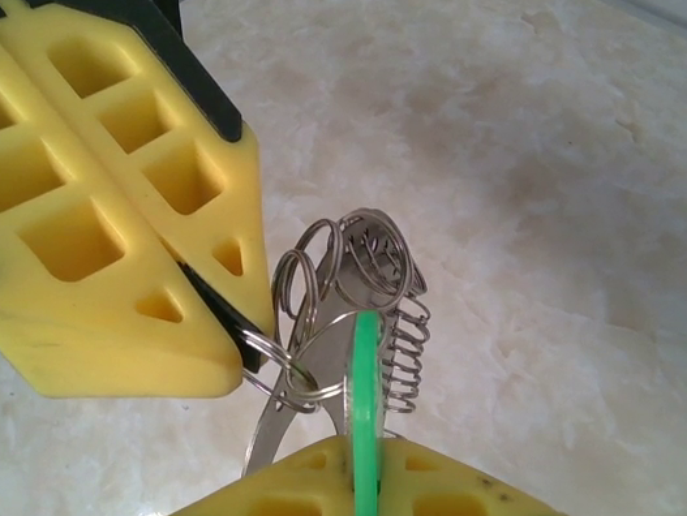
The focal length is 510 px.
Input: Please determine how far apart point 509,319 and point 91,120 are.
1: 16.2 centimeters 2: 8.0 centimeters 3: 32.7 centimeters
Output: 3
Input: Estimate the distance between the camera and point 249,330.
1: 8.2 centimeters 2: 16.6 centimeters 3: 33.7 centimeters
Output: 1
Input: Of point 159,420 and point 91,120, is the latter farther from the camera?
1: No 2: Yes
Output: 1
Input: How far away from the viewer does point 453,495 sit?
1: 4.9 centimeters 2: 14.3 centimeters 3: 6.9 centimeters 4: 10.0 centimeters
Output: 3
Input: Guess how far point 678,501 is from the lens.
1: 42.8 centimeters 2: 28.6 centimeters
Output: 2
Input: So is point 509,319 further from the camera than 26 centimeters, would you say?
1: No 2: Yes
Output: 2
Input: Using depth, how far is point 514,94 from point 678,501?
1: 34.1 centimeters 2: 67.9 centimeters
Output: 1
